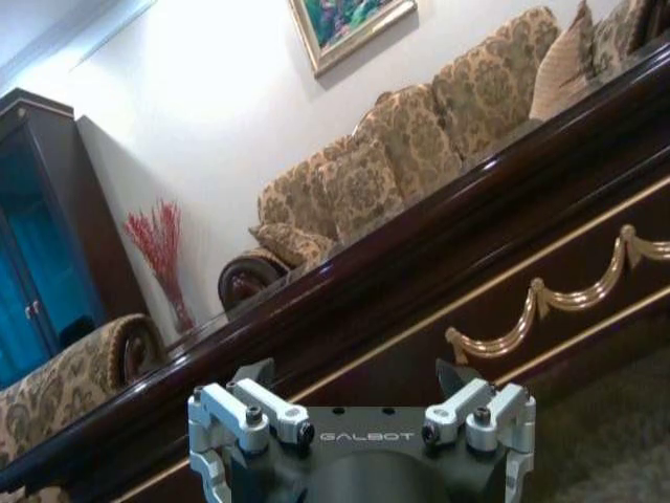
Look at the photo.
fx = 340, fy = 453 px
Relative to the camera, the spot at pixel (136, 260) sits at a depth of 8.9 ft.
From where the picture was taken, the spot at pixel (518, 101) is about 6.5 ft away.
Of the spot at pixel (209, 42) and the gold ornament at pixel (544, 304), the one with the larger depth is the spot at pixel (209, 42).
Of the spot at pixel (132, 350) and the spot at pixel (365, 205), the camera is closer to the spot at pixel (132, 350).
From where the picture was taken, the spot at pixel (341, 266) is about 1.4 ft away.
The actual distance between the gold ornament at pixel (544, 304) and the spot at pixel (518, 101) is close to 6.2 ft.
